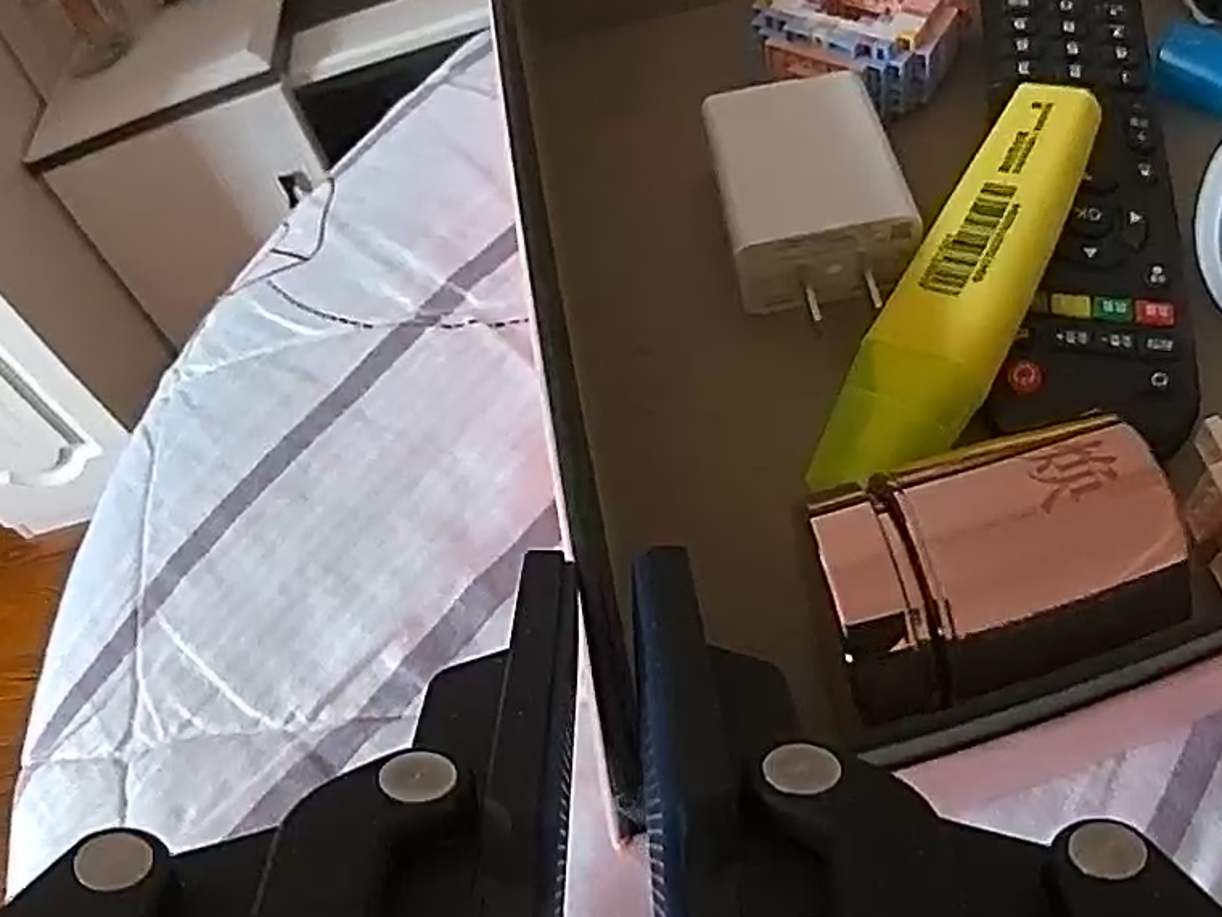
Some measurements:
Suppose the black remote and the rose-gold canister were shifted, keeping their distances from the camera, so it looked straight through both. Which would be at the back, the black remote or the rose-gold canister?
the black remote

From the camera's view, which side of the white charger faces away from the black remote, right or left, so a sideways reach there won't hit the black remote?
left

With one ping from a sonar on the camera, would it pick up the echo off the black remote after the one off the rose-gold canister?
yes

Would a block dropped immediately to the image-right of the black remote crowd the space between the black remote and the white charger?
no

If the rose-gold canister were pushed sideways toward the image's middle, would it go right or left?
left

Would cropping away the right half of this picture keep the rose-gold canister in view?
no

